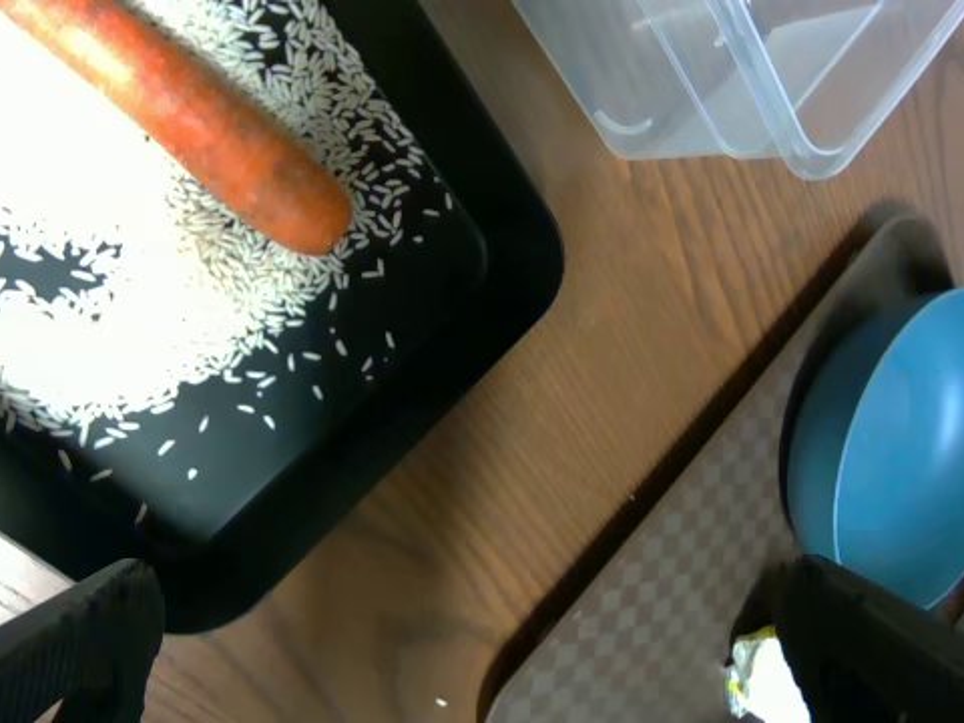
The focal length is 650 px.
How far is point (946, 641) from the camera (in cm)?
6.7
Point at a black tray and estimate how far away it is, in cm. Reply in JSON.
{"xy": [227, 533], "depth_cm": 23.2}
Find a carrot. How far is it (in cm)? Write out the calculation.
Position in the image: (231, 147)
Edges: (152, 136), (208, 70)
Span in the image = sqrt((208 - 152)^2 + (136 - 70)^2) = 87 px
Real span ≈ 2.5 cm
Distance = focal length * real span / span in the image = 650 * 2.5 / 87 = 18.7 cm
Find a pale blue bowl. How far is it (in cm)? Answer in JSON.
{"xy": [904, 452], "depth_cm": 43.0}
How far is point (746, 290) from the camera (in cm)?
34.5
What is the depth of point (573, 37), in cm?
24.4
